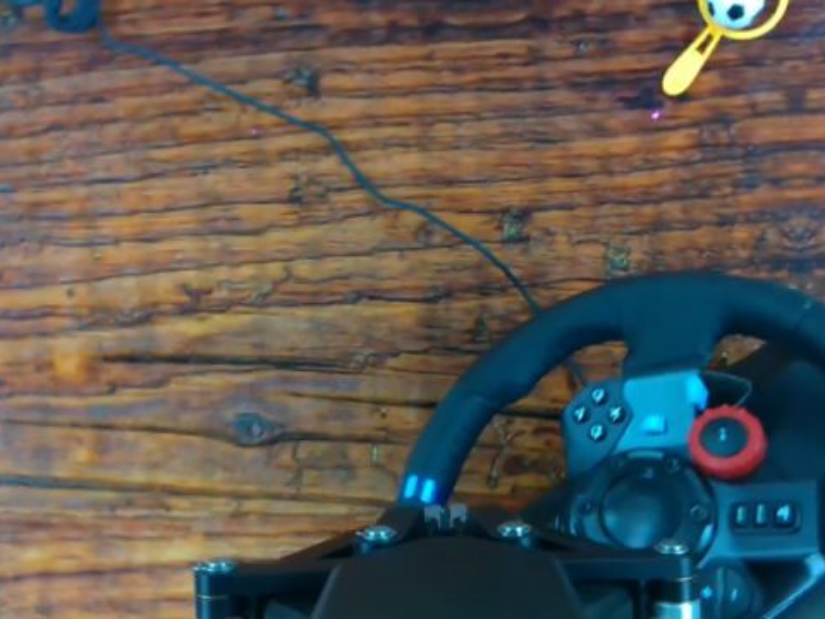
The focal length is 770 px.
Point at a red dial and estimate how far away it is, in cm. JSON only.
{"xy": [726, 430], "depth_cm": 38.0}
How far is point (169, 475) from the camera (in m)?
0.563
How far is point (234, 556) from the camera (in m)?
0.562
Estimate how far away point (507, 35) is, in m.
0.541
